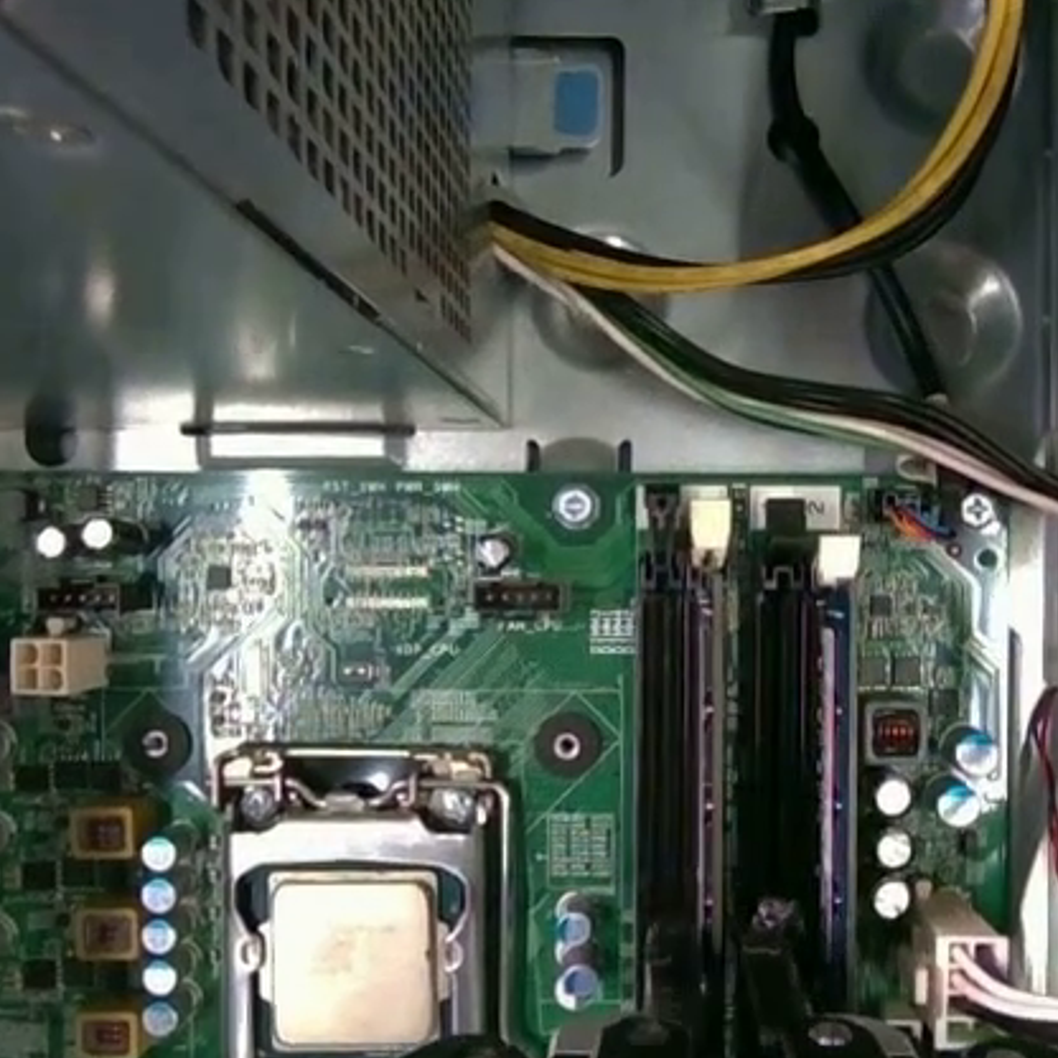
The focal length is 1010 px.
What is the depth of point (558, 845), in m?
0.184
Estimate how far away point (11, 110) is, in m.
0.052
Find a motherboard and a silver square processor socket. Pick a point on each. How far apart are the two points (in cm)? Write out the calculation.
Motherboard: at (263, 784), depth ~ 18.1 cm
Silver square processor socket: at (352, 937), depth ~ 17.9 cm
Offset in the image plane ~ 3.1 cm
Depth offset = 18.1 - 17.9 = 0.2 cm
Distance = sqrt(offset in the image plane**2 + depth offset**2) = sqrt(3.1**2 + 0.2**2) = 3.1 cm
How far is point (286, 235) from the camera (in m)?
0.077
